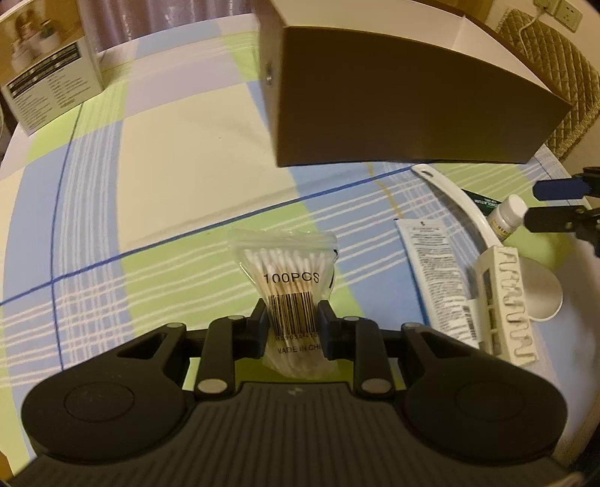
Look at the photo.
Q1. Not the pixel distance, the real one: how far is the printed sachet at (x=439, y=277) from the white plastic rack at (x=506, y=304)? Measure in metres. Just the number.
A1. 0.051

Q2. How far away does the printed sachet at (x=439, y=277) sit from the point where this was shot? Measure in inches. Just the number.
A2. 6.6

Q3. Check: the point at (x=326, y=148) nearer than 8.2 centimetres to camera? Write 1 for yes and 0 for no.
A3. 0

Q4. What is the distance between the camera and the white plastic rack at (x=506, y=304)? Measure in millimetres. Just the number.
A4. 133

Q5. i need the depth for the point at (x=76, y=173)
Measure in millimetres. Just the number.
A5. 186

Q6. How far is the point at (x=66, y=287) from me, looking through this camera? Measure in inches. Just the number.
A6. 5.5

